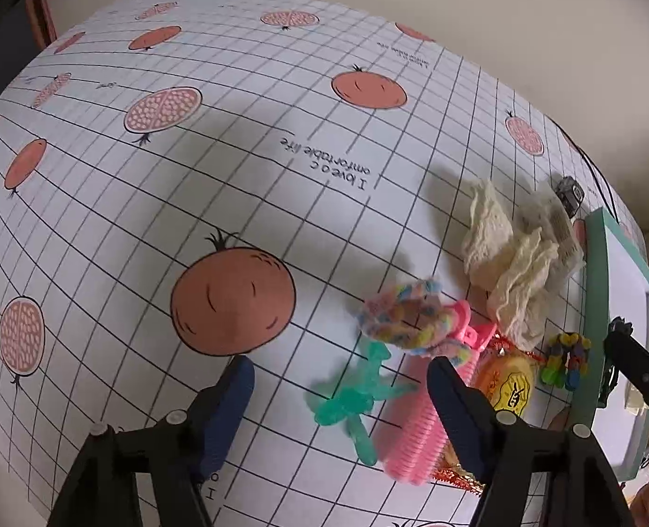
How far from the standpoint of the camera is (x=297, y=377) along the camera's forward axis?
0.441 feet

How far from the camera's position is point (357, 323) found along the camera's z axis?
0.494 ft

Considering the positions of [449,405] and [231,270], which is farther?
[231,270]

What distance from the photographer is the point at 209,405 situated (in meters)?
0.07

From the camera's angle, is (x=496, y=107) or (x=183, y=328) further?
(x=496, y=107)

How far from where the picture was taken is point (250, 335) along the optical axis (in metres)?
0.13

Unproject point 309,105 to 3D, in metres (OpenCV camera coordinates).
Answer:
(-0.012, -0.118, 0.191)

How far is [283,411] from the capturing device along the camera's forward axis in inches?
4.99

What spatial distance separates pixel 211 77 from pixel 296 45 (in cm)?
9.3

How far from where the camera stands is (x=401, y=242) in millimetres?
174

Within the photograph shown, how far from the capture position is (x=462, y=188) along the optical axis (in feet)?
0.66

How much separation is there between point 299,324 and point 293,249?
4.1 centimetres

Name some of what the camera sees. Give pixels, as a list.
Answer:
- pink comb (415, 436)
- green clip (347, 401)

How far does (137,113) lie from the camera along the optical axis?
0.15 meters

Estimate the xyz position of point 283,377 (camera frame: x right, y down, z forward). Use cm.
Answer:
(-2.1, 5.6, 13.3)

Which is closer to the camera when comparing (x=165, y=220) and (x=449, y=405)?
(x=449, y=405)

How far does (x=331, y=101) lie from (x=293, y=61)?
0.202 feet

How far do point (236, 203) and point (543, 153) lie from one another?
1.111 feet
